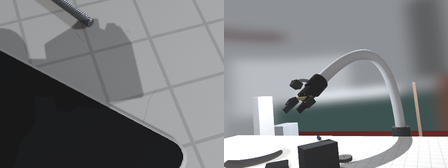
[request] Okay, the bolt @ <62, 3> versus the phone @ <20, 146>: which one's closer to the camera?
[reply] phone
[request] how far away is the bolt @ <62, 3> from the phone @ <20, 146>
Measure in inches. Leave out the unit.
[reply] 3.3
[request] I'm wondering how far point <183, 24> is from point <88, 131>. Measure in inches. Leave out the unit.
[reply] 3.3
[request] Who's farther from the camera here, point <183, 24> or point <88, 131>?
[reply] point <183, 24>
[request] So how far away from us is point <216, 136> in this picture? Measure in inches. Leave out the unit.
[reply] 10.5
[request] So how far away from us is point <222, 44> in this picture? Measure in inches. Leave out the unit.
[reply] 11.5
[request] please estimate depth for point <99, 18>
Measure in inches. Leave out the unit.
[reply] 11.9
